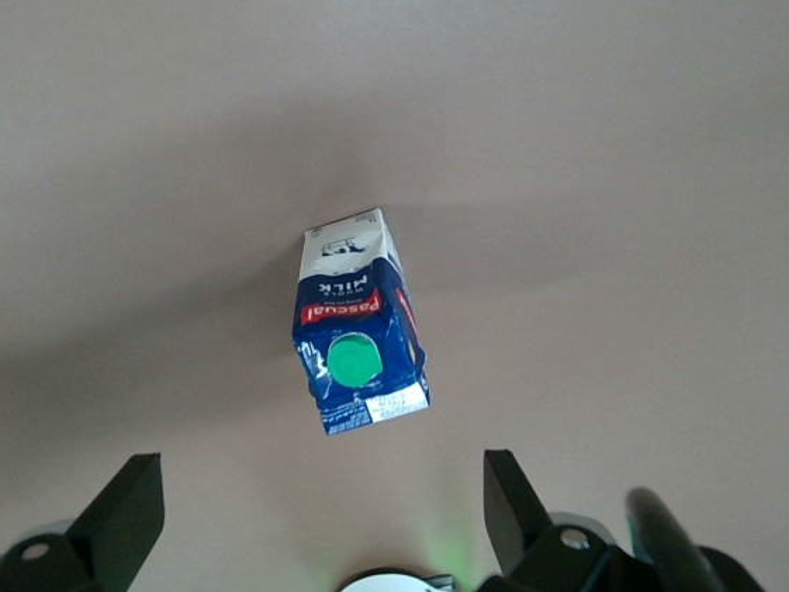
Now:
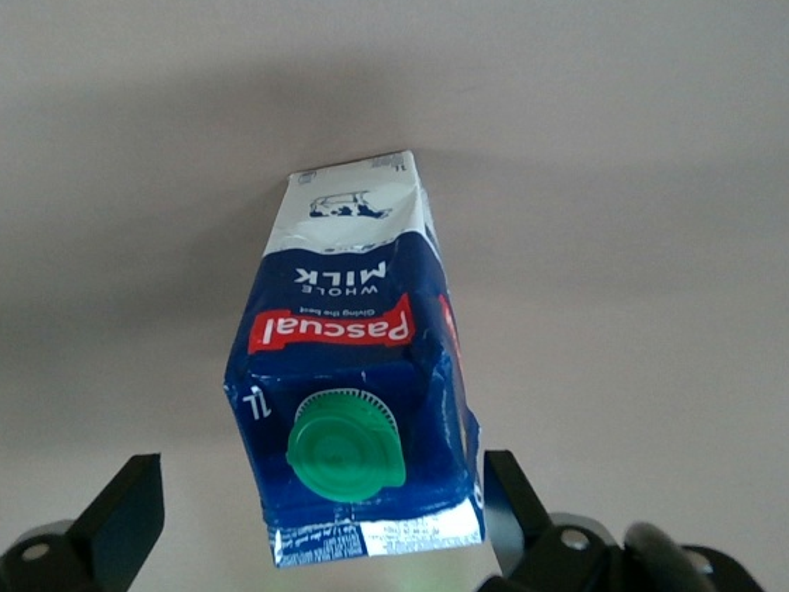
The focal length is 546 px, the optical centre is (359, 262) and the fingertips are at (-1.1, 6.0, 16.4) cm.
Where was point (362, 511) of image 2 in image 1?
[365, 391]
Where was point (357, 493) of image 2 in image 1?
[362, 380]
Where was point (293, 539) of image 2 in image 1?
[334, 416]
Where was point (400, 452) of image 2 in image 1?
[379, 358]
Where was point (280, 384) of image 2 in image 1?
[319, 337]
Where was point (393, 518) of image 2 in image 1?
[381, 394]
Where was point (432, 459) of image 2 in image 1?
[395, 361]
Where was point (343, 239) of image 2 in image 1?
[343, 266]
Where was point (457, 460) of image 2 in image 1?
[408, 362]
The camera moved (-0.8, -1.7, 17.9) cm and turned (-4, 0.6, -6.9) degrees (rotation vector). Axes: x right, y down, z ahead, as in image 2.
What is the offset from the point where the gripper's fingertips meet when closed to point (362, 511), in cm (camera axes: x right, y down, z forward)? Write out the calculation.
In image 1: (365, 391)
Lens distortion: small
With the camera's turn undone = (365, 391) rotated by (4, -0.6, 6.9) degrees = (346, 351)
Parallax in y = 351 - 511 = -160 px
Pixels from centre = 351 - 262 = 89 px
Depth = (focal length * move down - pixels from centre * move ahead) / parallax = (546 * (-1.7) - 89 * 17.9) / (-160) = (-928.2 - 1593.1) / (-160) = -2521.3 / (-160) = 15.8 cm
Right of the camera = (x - centre x) * depth / focal length = (362 - 359) * 15.8 / 546 = 0.1 cm
Down from the camera = (y - centre y) * depth / focal length = (511 - 262) * 15.8 / 546 = 7.2 cm
From the fingertips = (right, down, depth) - fingertips = (0.1, 7.2, 15.8) - (-1.1, 6.0, 16.4) = (1.2, 1.2, -0.6) cm
Between the fingers? maybe
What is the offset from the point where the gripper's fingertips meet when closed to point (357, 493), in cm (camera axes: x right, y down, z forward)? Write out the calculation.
In image 1: (362, 380)
Lens distortion: small
With the camera's turn undone = (362, 380) rotated by (4, -0.6, 6.9) degrees = (345, 340)
Parallax in y = 340 - 493 = -153 px
Pixels from centre = 340 - 262 = 78 px
Depth = (focal length * move down - pixels from centre * move ahead) / parallax = (546 * (-1.7) - 78 * 17.9) / (-153) = (-928.2 - 1396.2) / (-153) = -2324.4 / (-153) = 15.2 cm
Right of the camera = (x - centre x) * depth / focal length = (357 - 359) * 15.2 / 546 = -0.1 cm
Down from the camera = (y - centre y) * depth / focal length = (493 - 262) * 15.2 / 546 = 6.4 cm
From the fingertips = (right, down, depth) - fingertips = (-0.1, 6.4, 15.2) - (-1.1, 6.0, 16.4) = (1.0, 0.4, -1.2) cm
Between the fingers? yes
